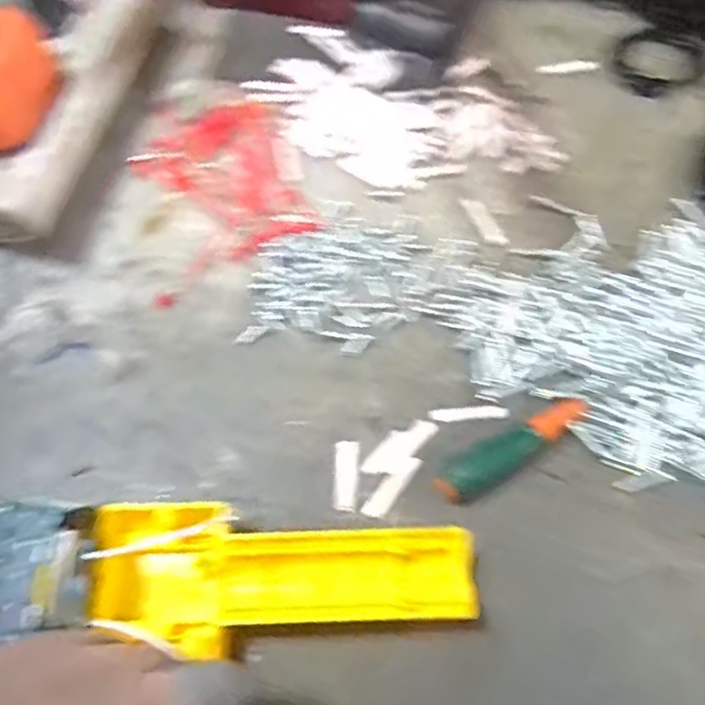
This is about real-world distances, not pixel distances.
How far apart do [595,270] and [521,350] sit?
0.061 m

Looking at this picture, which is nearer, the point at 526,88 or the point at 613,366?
the point at 613,366

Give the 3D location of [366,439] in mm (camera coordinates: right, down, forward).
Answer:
(7, 41, 301)

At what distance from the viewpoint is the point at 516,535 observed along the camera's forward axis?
0.925 ft

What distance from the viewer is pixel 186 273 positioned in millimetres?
337

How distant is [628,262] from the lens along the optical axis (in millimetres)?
333

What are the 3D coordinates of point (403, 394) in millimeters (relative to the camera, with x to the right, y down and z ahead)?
(24, 20, 312)

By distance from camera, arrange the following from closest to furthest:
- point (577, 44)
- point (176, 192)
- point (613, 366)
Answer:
1. point (613, 366)
2. point (176, 192)
3. point (577, 44)

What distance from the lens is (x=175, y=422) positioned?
0.306 meters

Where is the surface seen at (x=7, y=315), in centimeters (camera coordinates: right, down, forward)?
(-17.2, -1.8, 32.8)

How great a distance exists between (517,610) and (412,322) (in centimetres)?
14.0

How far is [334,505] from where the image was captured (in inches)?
11.33

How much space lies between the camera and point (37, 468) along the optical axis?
0.294 m

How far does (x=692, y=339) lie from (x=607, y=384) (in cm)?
4.9

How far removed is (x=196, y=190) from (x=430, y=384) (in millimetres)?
165

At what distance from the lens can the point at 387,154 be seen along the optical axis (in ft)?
1.196

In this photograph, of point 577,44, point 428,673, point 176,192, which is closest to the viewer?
point 428,673

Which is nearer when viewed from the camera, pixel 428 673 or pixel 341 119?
pixel 428 673

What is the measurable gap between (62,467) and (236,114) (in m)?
0.216

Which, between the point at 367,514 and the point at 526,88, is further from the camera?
the point at 526,88

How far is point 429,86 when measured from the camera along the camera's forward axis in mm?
386

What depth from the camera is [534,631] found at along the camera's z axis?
0.265 m

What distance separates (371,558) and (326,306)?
0.412 ft
